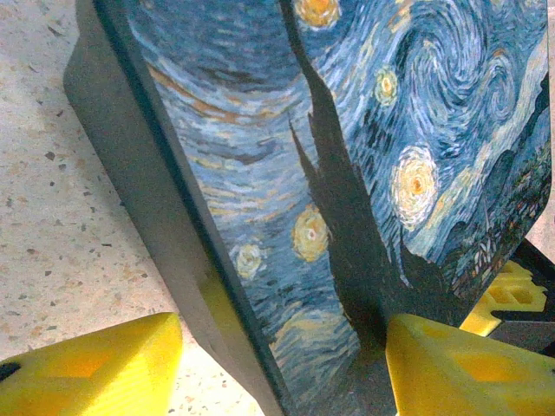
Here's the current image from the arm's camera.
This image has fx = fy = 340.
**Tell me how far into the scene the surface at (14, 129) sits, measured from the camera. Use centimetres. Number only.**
9.9

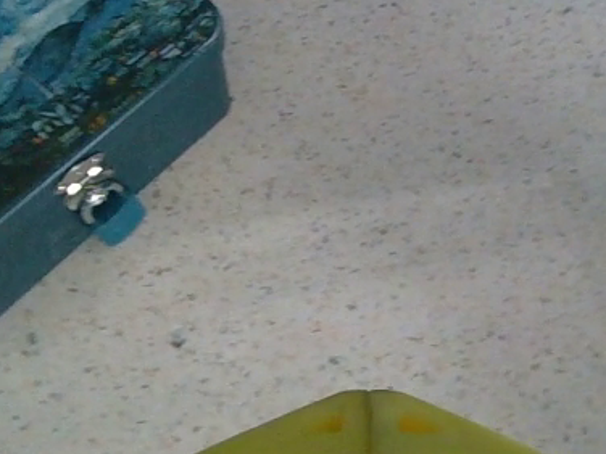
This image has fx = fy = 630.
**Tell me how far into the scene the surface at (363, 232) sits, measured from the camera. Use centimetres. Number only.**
31.3

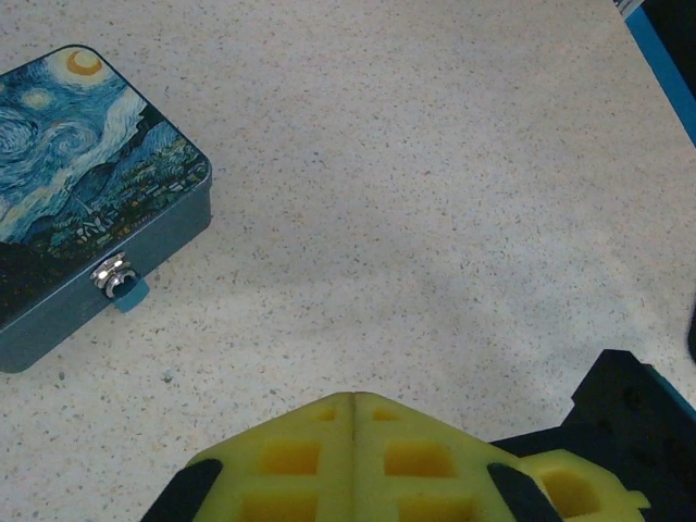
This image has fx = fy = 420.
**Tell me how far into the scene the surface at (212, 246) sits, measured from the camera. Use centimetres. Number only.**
32.8

